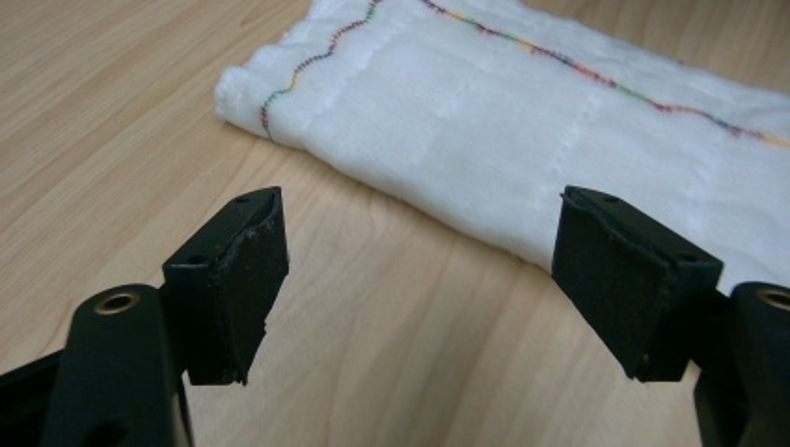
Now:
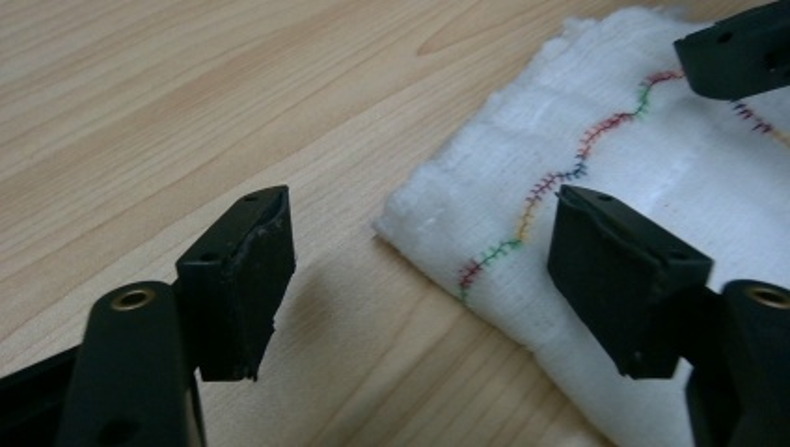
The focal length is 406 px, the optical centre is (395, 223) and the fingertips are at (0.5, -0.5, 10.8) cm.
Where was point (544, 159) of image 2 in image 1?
[307, 53]
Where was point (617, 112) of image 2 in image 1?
[353, 21]
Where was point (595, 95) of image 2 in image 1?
[340, 16]
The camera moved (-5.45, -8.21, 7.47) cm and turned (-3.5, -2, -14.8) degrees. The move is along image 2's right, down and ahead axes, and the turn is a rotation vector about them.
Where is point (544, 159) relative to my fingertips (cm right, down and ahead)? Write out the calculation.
In image 1: (307, 53)
Lens distortion: small
With the camera's turn undone = (307, 53) rotated by (3.5, 2, 14.8) degrees = (370, 9)
Disparity in x = 370 - 544 = -174 px
Pixels from centre = 370 - 395 = -25 px
Depth = (focal length * move right - pixels from centre * move ahead) / disparity = (406 * (-5.45) - (-25) * 7.47) / (-174) = (-2212.7 - (-186.75)) / (-174) = -2025.95 / (-174) = 11.6 cm
Right of the camera = (x - centre x) * depth / focal length = (544 - 395) * 11.6 / 406 = 4.3 cm
Down from the camera = (y - centre y) * depth / focal length = (159 - 223) * 11.6 / 406 = -1.8 cm
From the fingertips = (right, down, depth) - fingertips = (4.3, -1.8, 11.6) - (0.5, -0.5, 10.8) = (3.8, -1.3, 0.8) cm
Would closing now pinch that exact spot? maybe
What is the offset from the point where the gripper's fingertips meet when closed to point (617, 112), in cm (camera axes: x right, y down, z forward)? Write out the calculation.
In image 1: (353, 21)
Lens distortion: small
With the camera's turn undone = (353, 21) rotated by (3.5, 2, 14.8) degrees = (424, -13)
Disparity in x = 424 - 617 = -193 px
Pixels from centre = 424 - 395 = 29 px
Depth = (focal length * move right - pixels from centre * move ahead) / disparity = (406 * (-5.45) - 29 * 7.47) / (-193) = (-2212.7 - 216.63) / (-193) = -2429.33 / (-193) = 12.6 cm
Right of the camera = (x - centre x) * depth / focal length = (617 - 395) * 12.6 / 406 = 6.9 cm
Down from the camera = (y - centre y) * depth / focal length = (112 - 223) * 12.6 / 406 = -3.4 cm
From the fingertips = (right, down, depth) - fingertips = (6.9, -3.4, 12.6) - (0.5, -0.5, 10.8) = (6.4, -2.9, 1.8) cm
Would closing now pinch that exact spot? no
